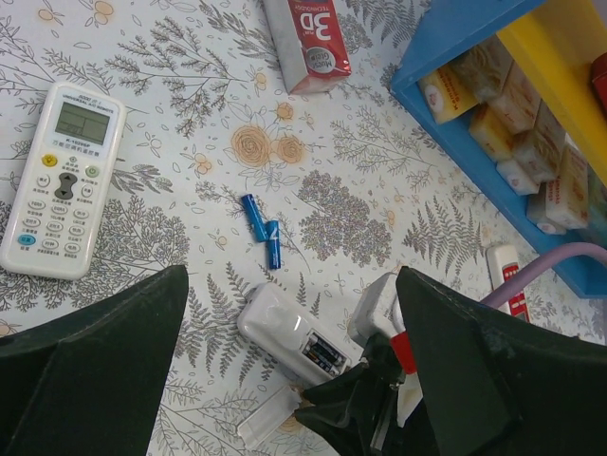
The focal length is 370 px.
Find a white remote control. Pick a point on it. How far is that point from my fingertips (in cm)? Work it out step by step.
Where the fingertips would meet: at (292, 276), depth: about 14.9 cm
White remote control: at (60, 201), depth: about 23.8 cm
Ahead = object depth - fingertip depth = 23.8 - 14.9 = 8.9 cm
Right of the fingertips: about -15.1 cm
Down from the fingertips: about -3.7 cm
Distance = sqrt(ahead^2 + right^2 + down^2) = sqrt(8.9^2 + (-15.1)^2 + (-3.7)^2) = 17.9 cm
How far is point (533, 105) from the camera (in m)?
0.494
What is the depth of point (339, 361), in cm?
33.6
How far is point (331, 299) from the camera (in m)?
0.364
